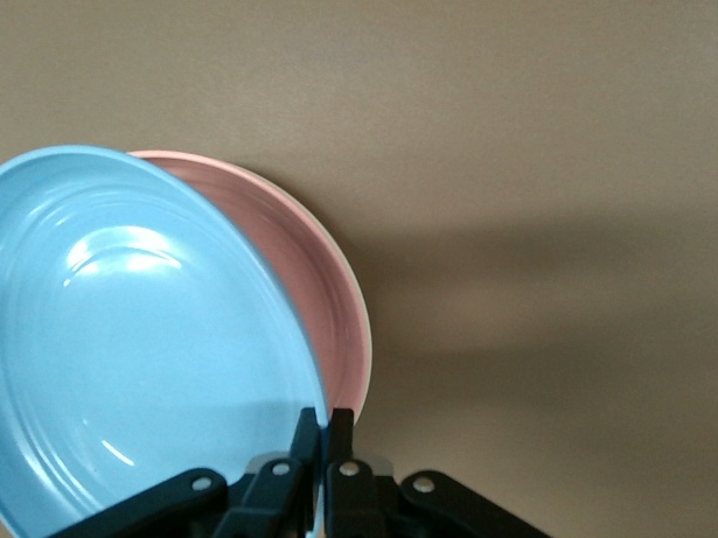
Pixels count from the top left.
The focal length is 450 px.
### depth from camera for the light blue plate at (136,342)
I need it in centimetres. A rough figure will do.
17 centimetres.

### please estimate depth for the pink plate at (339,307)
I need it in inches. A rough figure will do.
9 inches.

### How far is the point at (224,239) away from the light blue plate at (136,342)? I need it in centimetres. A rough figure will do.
6 centimetres.

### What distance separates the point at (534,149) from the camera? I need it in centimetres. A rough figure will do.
22 centimetres.

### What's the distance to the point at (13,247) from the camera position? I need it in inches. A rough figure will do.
6 inches.

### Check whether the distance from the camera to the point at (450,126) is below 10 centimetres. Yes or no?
No.

